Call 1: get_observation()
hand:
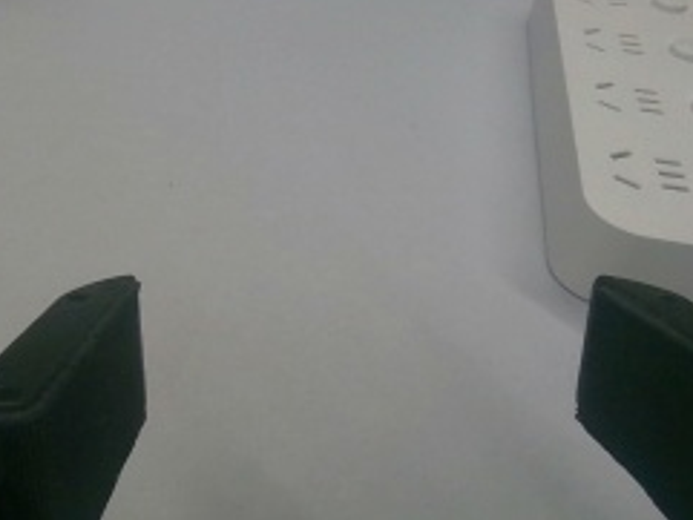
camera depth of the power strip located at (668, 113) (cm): 22
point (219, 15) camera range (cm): 31
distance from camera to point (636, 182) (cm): 20
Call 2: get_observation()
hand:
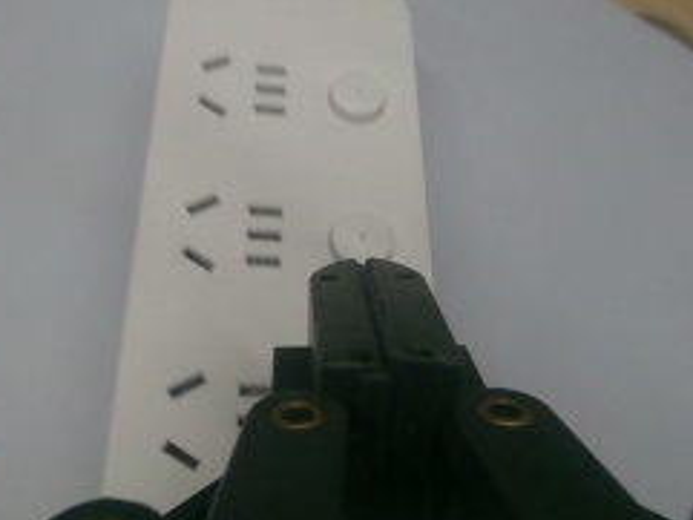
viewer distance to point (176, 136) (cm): 15
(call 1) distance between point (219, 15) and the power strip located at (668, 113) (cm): 21
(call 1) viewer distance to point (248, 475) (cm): 15
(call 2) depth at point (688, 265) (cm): 20
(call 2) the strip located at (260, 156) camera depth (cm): 15
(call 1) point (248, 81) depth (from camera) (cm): 27
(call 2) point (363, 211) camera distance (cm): 15
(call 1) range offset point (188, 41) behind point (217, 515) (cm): 15
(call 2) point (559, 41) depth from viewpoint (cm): 24
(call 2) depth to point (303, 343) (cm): 13
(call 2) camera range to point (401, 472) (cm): 8
